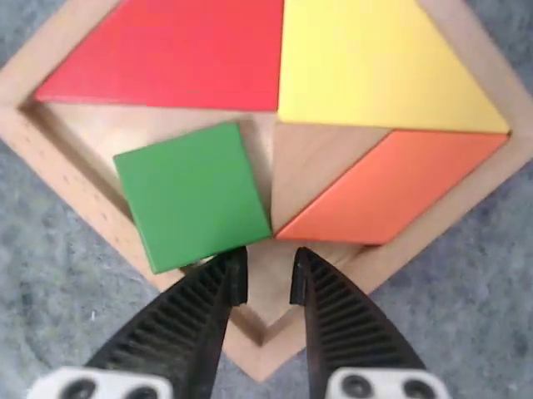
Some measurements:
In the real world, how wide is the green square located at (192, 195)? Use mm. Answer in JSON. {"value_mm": 40}
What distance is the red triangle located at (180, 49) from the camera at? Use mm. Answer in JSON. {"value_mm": 116}
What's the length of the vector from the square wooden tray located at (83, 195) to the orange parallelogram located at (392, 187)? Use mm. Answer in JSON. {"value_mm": 101}
